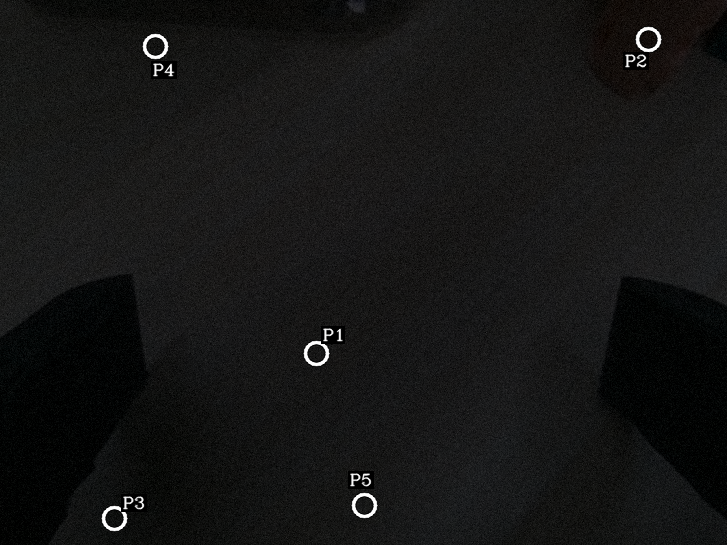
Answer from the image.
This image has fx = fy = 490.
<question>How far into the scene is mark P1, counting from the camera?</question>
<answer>About 10.2 cm.</answer>
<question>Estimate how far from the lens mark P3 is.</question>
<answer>About 8.6 cm.</answer>
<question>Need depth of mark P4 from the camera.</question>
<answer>About 13.7 cm.</answer>
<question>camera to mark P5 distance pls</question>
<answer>About 9.0 cm.</answer>
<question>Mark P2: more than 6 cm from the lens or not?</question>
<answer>Yes.</answer>
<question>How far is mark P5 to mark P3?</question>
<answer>About 4.6 cm.</answer>
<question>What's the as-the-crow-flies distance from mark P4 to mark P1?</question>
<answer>About 10.2 cm.</answer>
